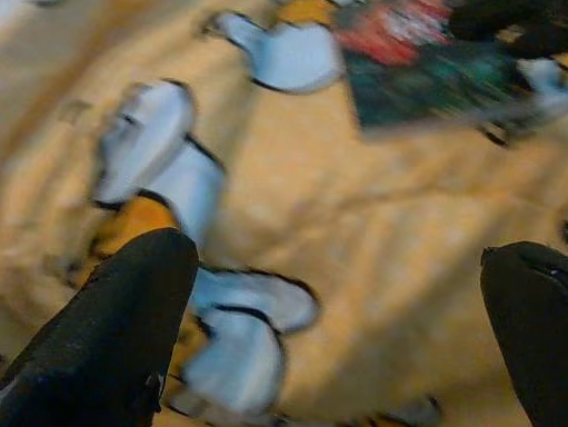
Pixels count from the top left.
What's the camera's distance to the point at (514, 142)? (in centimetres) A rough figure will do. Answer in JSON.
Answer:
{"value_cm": 34}
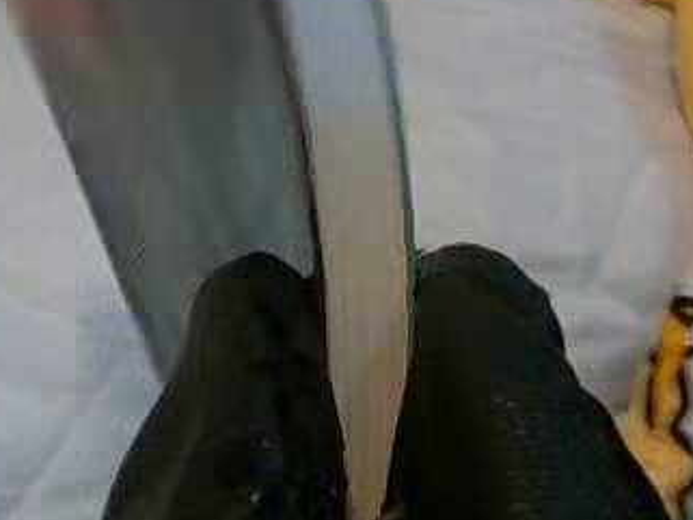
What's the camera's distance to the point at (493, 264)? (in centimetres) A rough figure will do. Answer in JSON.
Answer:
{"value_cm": 8}
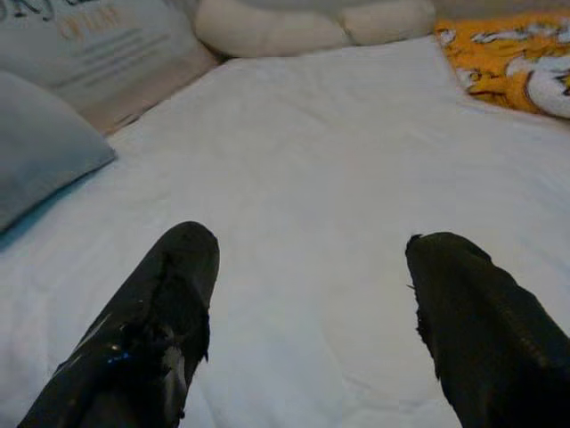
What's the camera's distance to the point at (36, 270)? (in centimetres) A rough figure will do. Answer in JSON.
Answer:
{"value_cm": 44}
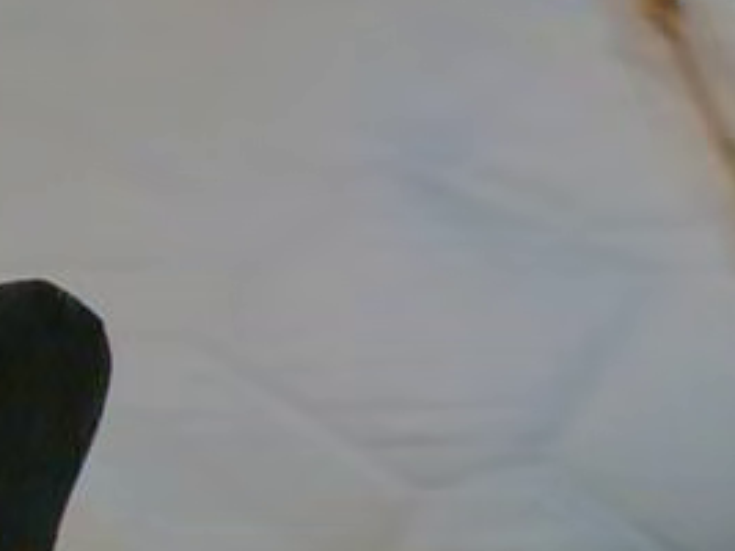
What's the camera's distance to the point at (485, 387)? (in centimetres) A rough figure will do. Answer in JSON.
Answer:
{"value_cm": 34}
